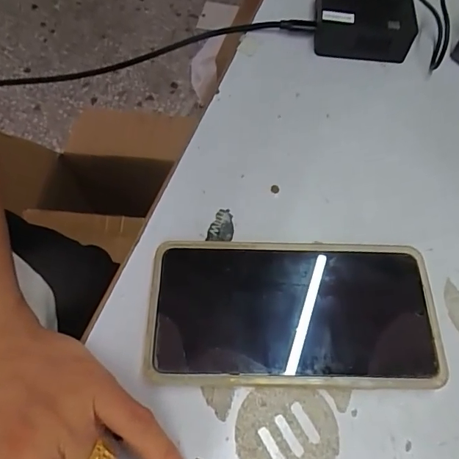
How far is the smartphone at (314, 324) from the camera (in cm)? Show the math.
Edge pixels: (148, 313), (437, 319)
Actual span across the view ≈ 17.3 cm
Span in the image = √((437 - 148)² + (319 - 313)²) = 289 px
Focal length ≈ 430 px
Distance = focal length · actual span / span in the image = 430 · 17.3 / 289 = 25.7 cm
